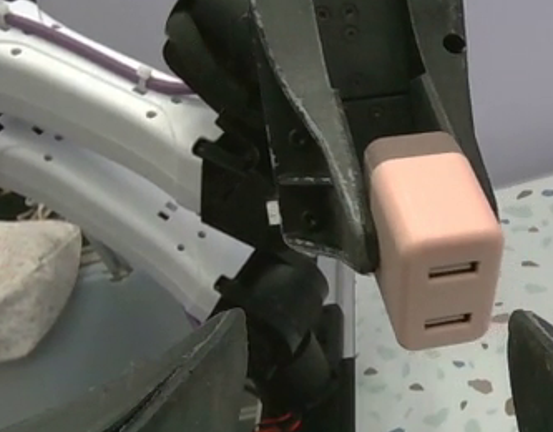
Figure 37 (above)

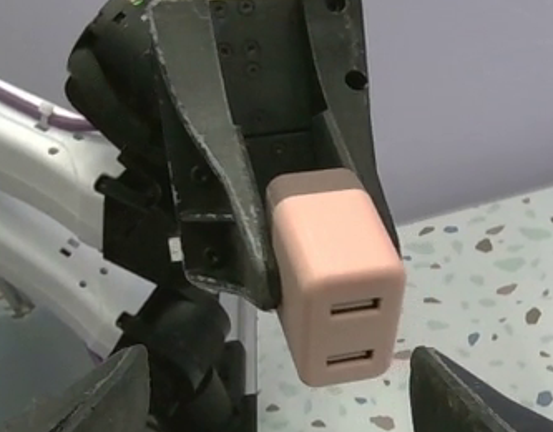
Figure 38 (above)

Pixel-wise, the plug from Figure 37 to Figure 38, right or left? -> left
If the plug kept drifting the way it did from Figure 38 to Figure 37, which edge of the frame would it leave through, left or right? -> right
